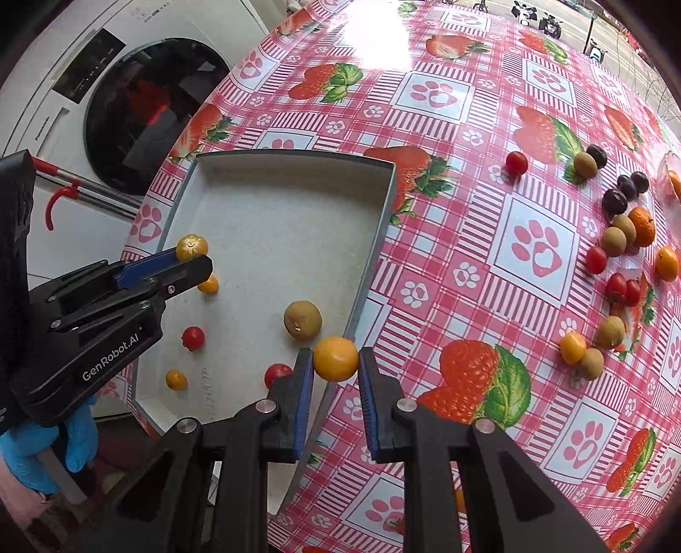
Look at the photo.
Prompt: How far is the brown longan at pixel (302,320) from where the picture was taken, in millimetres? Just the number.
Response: 172

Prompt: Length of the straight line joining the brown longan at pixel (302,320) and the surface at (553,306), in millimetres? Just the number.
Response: 188

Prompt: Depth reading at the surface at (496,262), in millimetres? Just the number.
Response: 164

